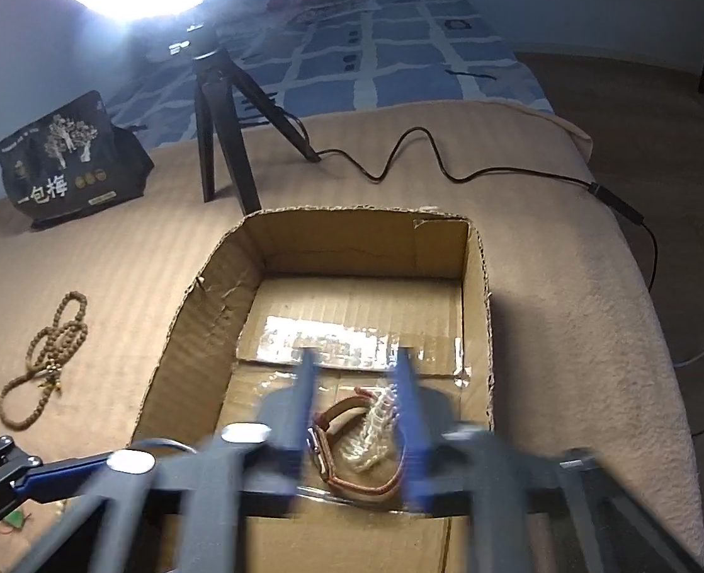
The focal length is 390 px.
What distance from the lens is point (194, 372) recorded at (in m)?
0.227

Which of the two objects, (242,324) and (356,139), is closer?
(242,324)

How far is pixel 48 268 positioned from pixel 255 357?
0.355 meters

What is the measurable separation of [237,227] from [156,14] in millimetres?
186

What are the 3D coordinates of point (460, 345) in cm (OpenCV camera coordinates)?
(6.9, 3.8, 23.9)

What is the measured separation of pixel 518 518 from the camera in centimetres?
5.4

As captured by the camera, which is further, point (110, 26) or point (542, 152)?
point (110, 26)

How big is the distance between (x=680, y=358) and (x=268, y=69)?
0.941 metres

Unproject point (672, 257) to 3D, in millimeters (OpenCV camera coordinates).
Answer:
(676, -46, 608)

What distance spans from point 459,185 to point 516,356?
17.7 centimetres

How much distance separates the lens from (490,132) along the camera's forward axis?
0.390 m

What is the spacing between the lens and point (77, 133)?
1.198 feet

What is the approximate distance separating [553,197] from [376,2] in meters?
0.939

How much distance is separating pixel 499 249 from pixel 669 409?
7.25 inches

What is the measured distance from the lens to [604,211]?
301 mm

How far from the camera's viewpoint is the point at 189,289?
0.758 ft

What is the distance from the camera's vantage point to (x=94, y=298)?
0.338 m

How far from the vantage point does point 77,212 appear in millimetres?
433

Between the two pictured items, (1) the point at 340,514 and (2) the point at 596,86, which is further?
(2) the point at 596,86

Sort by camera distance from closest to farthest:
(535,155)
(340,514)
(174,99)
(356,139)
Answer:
(340,514), (535,155), (356,139), (174,99)

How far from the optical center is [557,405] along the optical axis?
0.210 m

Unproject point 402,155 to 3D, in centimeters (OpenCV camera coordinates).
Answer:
(5.2, -13.5, 38.2)

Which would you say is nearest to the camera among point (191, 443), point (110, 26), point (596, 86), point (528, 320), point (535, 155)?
point (191, 443)
